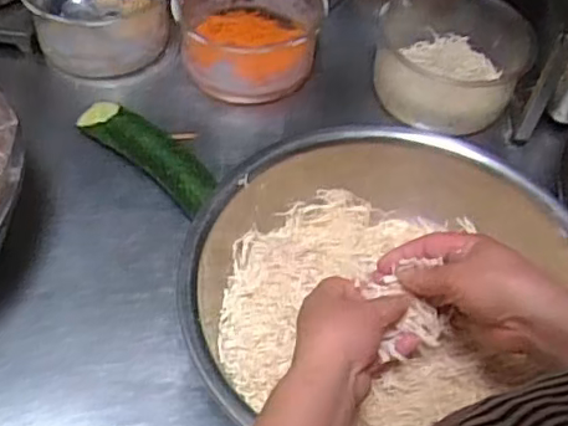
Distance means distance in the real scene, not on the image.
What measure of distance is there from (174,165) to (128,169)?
68 millimetres

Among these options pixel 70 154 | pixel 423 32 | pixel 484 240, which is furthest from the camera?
pixel 423 32

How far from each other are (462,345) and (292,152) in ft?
0.74

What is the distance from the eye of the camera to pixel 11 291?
0.68m

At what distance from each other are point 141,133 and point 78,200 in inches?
3.78

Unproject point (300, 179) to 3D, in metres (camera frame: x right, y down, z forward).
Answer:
(0.015, -0.032, 0.687)

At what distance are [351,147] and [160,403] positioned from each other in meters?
0.29

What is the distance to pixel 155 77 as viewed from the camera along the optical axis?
0.88 metres

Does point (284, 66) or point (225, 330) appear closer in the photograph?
point (225, 330)

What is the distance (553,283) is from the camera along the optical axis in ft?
1.58

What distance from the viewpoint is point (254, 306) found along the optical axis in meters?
0.64

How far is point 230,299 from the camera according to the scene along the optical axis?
2.119 ft

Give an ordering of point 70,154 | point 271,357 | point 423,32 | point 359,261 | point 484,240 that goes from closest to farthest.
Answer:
point 484,240 → point 271,357 → point 359,261 → point 70,154 → point 423,32

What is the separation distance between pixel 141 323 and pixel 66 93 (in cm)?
32.9

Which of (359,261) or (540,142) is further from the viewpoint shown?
(540,142)

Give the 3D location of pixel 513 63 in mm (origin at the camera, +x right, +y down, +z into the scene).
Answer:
(259, -169, 825)

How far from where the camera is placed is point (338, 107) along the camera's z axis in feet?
2.99

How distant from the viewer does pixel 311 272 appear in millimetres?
659

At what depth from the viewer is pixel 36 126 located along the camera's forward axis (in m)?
0.83

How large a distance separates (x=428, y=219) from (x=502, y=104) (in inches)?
8.16

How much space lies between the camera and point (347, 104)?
35.79 inches

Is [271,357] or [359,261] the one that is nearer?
[271,357]

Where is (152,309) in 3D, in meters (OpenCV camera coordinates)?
(-0.124, 0.091, 0.677)
